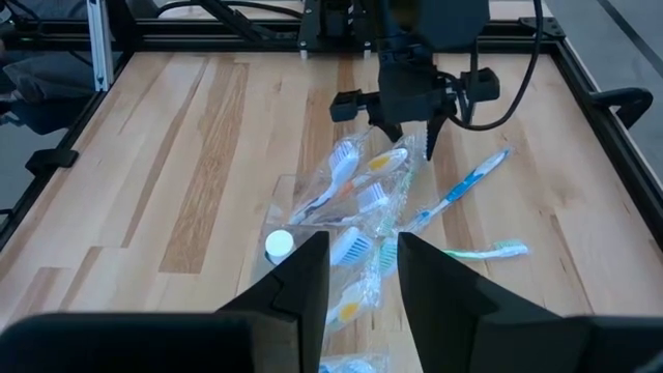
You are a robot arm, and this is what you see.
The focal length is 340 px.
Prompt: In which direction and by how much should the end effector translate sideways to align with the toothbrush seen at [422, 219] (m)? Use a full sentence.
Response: The TCP must translate sideways to align with the toothbrush seen at [422, 219], by 0.091m to the right.

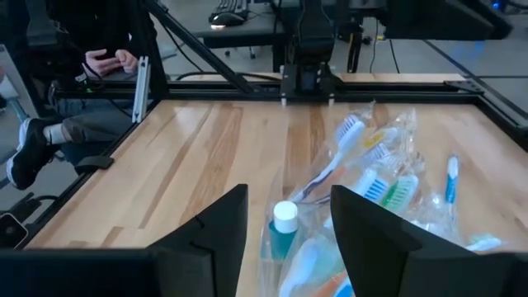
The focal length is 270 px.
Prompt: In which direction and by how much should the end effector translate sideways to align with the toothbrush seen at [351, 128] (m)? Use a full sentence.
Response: The TCP must translate sideways to align with the toothbrush seen at [351, 128], by 0.058m to the right.

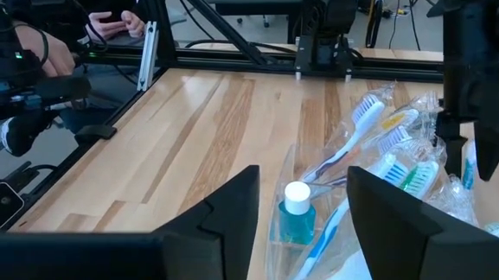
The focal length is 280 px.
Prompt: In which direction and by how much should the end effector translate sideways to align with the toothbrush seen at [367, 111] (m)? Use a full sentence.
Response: The TCP must translate sideways to align with the toothbrush seen at [367, 111], by 0.058m to the right.

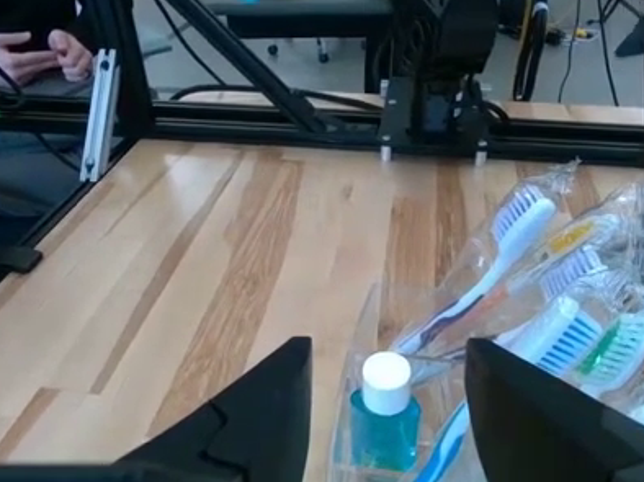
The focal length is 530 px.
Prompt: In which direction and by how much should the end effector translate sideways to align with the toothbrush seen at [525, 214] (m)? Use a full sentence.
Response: The TCP must translate sideways to align with the toothbrush seen at [525, 214], by 0.062m to the right.

